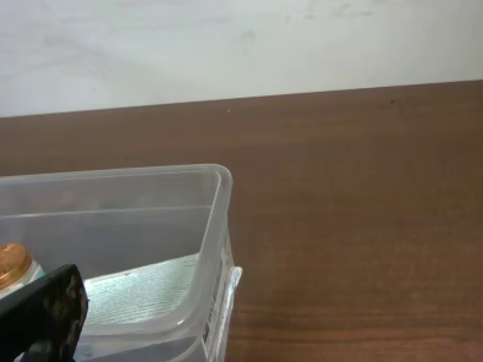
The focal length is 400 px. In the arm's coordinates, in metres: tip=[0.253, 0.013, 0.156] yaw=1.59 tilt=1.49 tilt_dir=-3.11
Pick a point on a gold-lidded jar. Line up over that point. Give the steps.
Gold-lidded jar: at (3, 269)
Going straight down, the gripper lands: below the picture
Error right in the picture ≈ -0.204 m
Error up in the picture ≈ 0.129 m
Picture right, in the arm's axes = (cos(yaw), sin(yaw)) = (cos(1.59), sin(1.59)) = (-0.019, 1.000)
Picture up, in the arm's axes = (-sin(yaw), cos(yaw)) = (-1.000, -0.019)
Move = error right * picture right + error up * picture up = -0.204 * (-0.019, 1.000) + 0.129 * (-1.000, -0.019) = (-0.125, -0.206) m
Goal = tip + move = (0.253, 0.013) + (-0.125, -0.206) = (0.128, -0.193) m
Length of the move = sqrt((-0.125)^2 + (-0.206)^2) = 0.241 m
Lined up already (within 0.02 m)? 0.241 >= 0.02, so no
